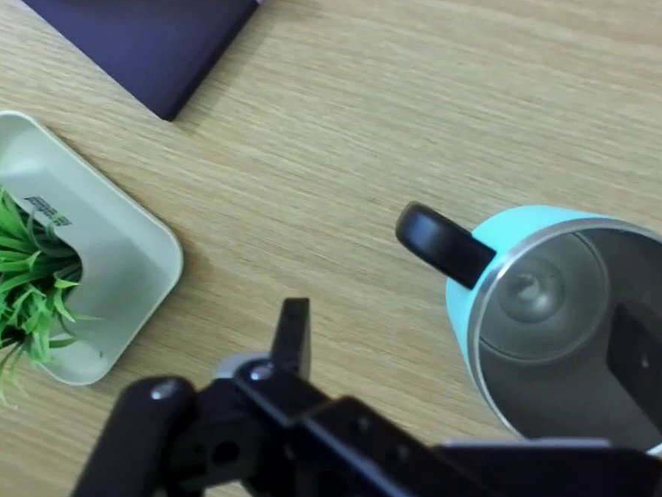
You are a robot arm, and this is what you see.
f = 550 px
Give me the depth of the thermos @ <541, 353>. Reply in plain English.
In this image, the depth of the thermos @ <541, 353> is roughly 0.289 meters.
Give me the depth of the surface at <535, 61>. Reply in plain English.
In this image, the depth of the surface at <535, 61> is roughly 0.286 meters.
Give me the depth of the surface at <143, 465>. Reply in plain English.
In this image, the depth of the surface at <143, 465> is roughly 0.089 meters.
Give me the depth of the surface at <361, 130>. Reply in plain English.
In this image, the depth of the surface at <361, 130> is roughly 0.305 meters.
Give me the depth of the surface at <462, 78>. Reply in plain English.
In this image, the depth of the surface at <462, 78> is roughly 0.293 meters.
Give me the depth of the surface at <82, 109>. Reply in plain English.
In this image, the depth of the surface at <82, 109> is roughly 0.325 meters.
